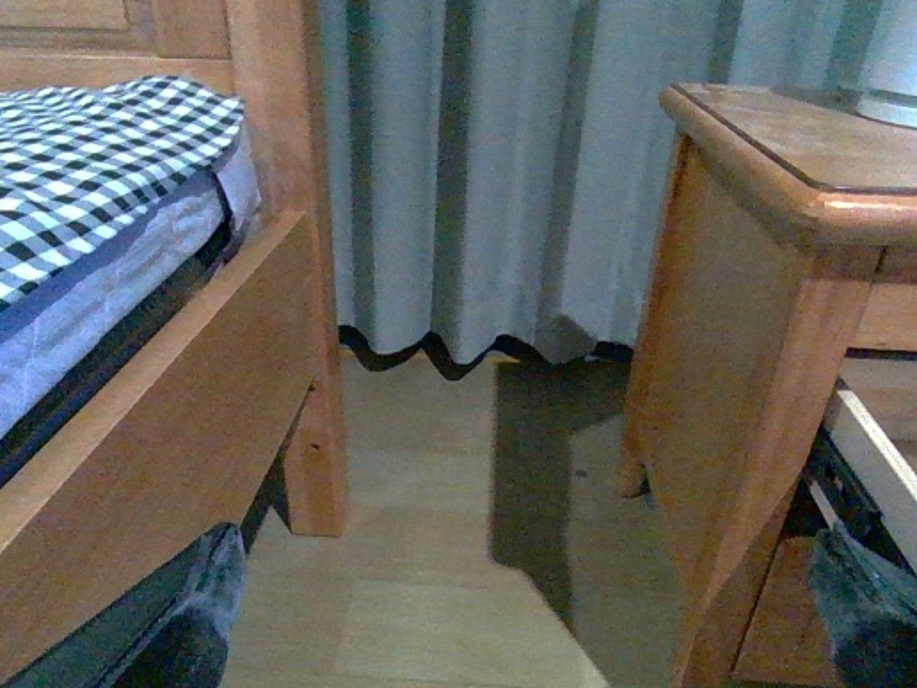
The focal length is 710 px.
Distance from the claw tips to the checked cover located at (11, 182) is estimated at 34.6 centimeters.
